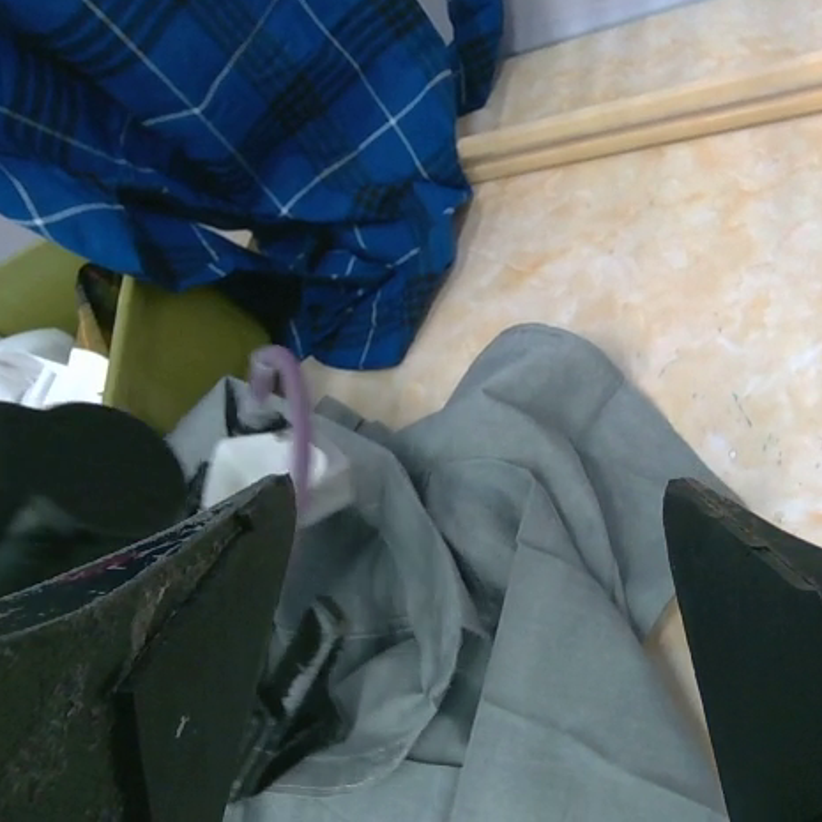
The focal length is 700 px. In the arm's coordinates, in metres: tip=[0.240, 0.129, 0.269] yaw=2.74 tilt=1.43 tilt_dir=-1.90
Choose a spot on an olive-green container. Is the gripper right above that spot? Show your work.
Olive-green container: pixel (177, 343)
Going straight down, the gripper lands at: (721, 680)
Error right in the image ≈ -0.302 m
Error up in the image ≈ 0.216 m
Image right, in the arm's axes = (cos(yaw), sin(yaw)) = (cos(2.74), sin(2.74)) = (-0.920, 0.391)
Image up, in the arm's axes = (-sin(yaw), cos(yaw)) = (-0.391, -0.920)
Move = error right × image right + error up × image up = -0.302 × (-0.920, 0.391) + 0.216 × (-0.391, -0.920) = (0.193, -0.317) m
Goal = tip + move = (0.240, 0.129) + (0.193, -0.317) = (0.433, -0.188) m
Distance to move = √(0.193² + (-0.317)²) = 0.371 m
Lined up (within 0.02 m)? 0.371 ≥ 0.02, so no
